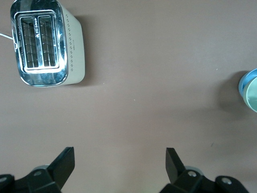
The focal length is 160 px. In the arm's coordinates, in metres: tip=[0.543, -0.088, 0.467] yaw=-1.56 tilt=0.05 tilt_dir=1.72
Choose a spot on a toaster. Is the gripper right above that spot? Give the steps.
Toaster: pixel (43, 48)
Going straight down, the gripper lands at: (133, 102)
Gap right in the image ≈ -0.258 m
Gap up in the image ≈ 0.186 m
Image right, in the arm's axes = (cos(yaw), sin(yaw)) = (cos(-1.56), sin(-1.56)) = (0.011, -1.000)
Image up, in the arm's axes = (-sin(yaw), cos(yaw)) = (1.000, 0.011)
Move = gap right * image right + gap up * image up = -0.258 * (0.011, -1.000) + 0.186 * (1.000, 0.011) = (0.183, 0.260) m
Goal = tip + move = (0.543, -0.088) + (0.183, 0.260) = (0.726, 0.172) m
Distance to move = sqrt(0.183^2 + 0.260^2) = 0.318 m
Lined up (within 0.02 m)? 0.318 >= 0.02, so no
